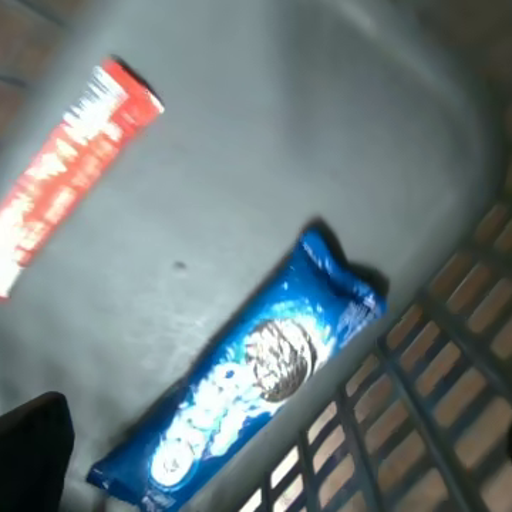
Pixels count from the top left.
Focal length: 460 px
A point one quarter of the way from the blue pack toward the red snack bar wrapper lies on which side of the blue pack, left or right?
Left.

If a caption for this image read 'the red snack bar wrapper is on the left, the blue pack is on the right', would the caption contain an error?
No.

